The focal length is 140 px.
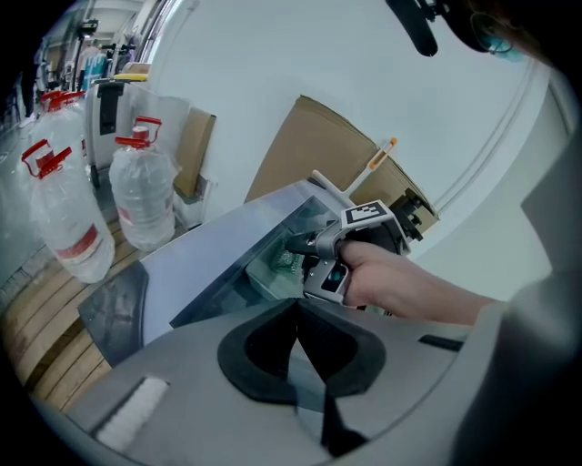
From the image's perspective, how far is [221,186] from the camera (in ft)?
2.13

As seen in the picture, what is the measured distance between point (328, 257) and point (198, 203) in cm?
85.4

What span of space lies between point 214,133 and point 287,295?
0.76m

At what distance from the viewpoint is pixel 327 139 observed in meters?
0.38

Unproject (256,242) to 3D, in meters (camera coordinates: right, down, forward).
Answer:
(-0.038, 0.011, 0.144)

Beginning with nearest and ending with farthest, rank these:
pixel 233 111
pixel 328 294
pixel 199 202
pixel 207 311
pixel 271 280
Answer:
pixel 328 294 < pixel 207 311 < pixel 271 280 < pixel 233 111 < pixel 199 202

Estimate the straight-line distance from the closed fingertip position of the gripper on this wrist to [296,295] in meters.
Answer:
0.18

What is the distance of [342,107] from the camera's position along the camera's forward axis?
0.33 m

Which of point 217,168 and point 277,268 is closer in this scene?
point 277,268

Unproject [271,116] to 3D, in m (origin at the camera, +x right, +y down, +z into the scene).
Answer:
(-0.078, -0.423, 0.415)

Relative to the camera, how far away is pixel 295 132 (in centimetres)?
40.5

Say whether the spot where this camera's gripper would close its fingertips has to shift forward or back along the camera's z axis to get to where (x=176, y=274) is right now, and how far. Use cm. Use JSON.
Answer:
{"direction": "back", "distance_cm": 3.0}

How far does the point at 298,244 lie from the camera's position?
0.23 m

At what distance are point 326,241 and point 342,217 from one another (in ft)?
0.15

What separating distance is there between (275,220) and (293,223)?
21.0 centimetres

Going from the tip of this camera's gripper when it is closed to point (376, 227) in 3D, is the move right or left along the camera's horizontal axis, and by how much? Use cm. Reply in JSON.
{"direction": "right", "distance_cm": 9.4}

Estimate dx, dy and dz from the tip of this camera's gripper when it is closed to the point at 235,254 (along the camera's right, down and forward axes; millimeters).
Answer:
(-61, -33, 10)

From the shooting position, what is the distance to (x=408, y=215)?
298 millimetres

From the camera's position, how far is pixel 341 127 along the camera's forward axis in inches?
13.75

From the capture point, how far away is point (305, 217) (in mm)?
369

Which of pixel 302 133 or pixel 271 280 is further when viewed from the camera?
pixel 302 133

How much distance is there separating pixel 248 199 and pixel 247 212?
46.7 centimetres

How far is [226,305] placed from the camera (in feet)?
0.60

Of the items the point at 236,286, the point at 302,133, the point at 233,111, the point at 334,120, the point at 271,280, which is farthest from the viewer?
the point at 233,111

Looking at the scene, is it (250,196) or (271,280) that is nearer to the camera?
(271,280)

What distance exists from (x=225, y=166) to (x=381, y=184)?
2.169ft

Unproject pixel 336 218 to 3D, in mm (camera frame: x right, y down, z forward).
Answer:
(109, -33, 337)
